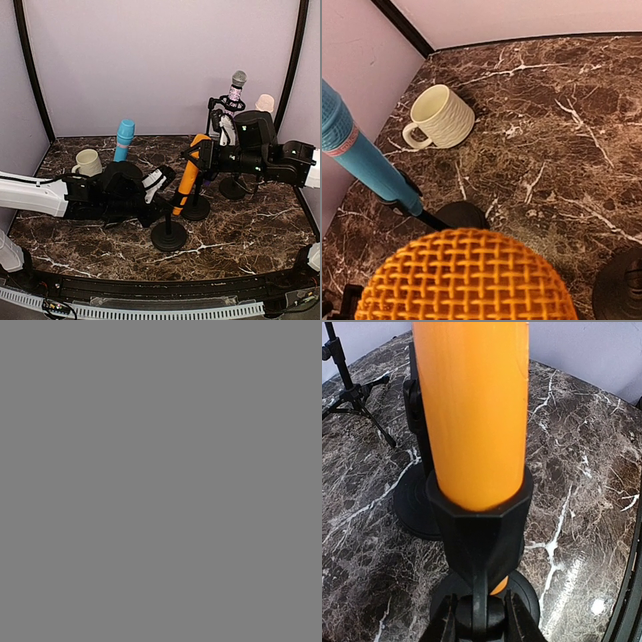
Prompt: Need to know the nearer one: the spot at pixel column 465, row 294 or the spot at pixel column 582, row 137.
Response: spot at pixel column 465, row 294

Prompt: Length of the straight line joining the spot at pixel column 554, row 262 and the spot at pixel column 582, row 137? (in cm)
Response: 19.1

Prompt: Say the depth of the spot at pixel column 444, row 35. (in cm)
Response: 79.2

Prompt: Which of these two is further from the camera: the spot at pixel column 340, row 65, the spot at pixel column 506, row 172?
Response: spot at pixel column 340, row 65

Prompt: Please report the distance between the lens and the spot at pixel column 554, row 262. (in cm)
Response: 36.2

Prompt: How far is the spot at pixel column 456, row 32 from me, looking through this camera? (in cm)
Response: 75.9

